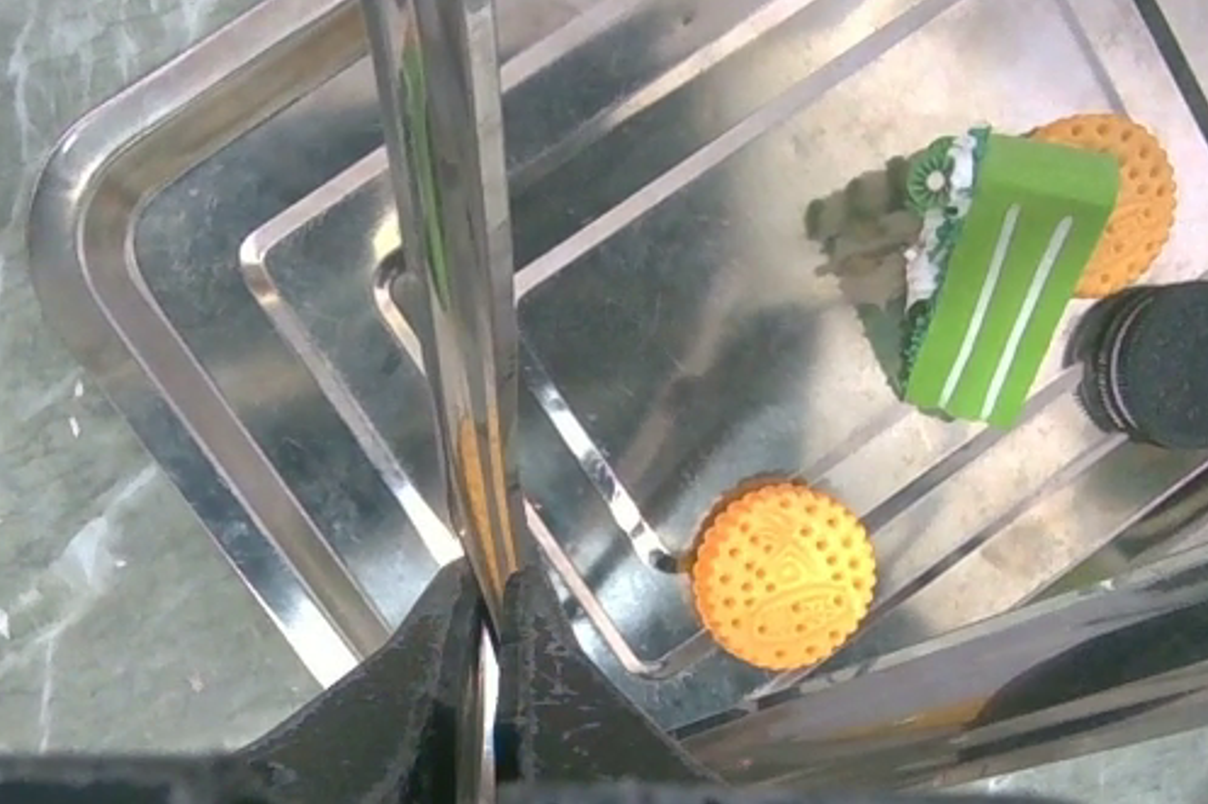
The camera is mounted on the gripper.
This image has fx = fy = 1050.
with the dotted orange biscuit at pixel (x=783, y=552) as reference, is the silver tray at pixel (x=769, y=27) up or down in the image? up
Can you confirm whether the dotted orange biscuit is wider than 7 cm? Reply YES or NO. NO
